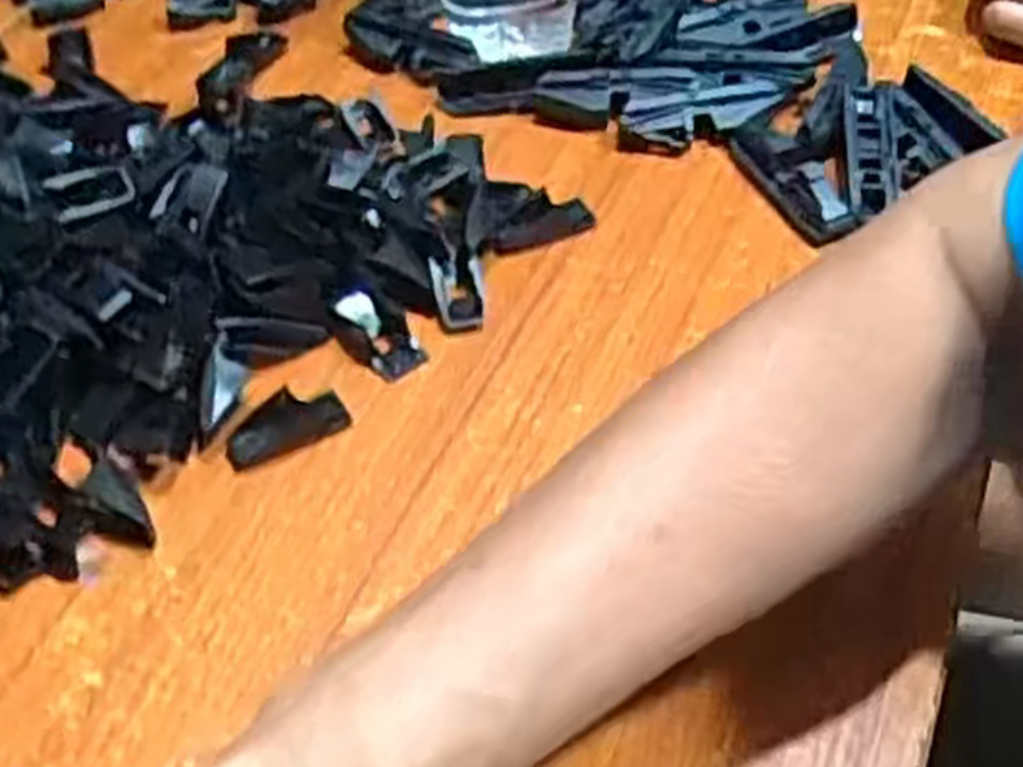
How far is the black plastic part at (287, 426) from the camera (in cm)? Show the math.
Edges: (224, 453), (343, 402)
Actual size ≈ 4.6 cm
Size in pixels = √((343 − 224)² + (453 − 402)²) = 129 px
Focal length ≈ 1240 px
Distance from the camera = focal length × actual size / size in pixels = 1240 × 4.6 / 129 = 44.2 cm
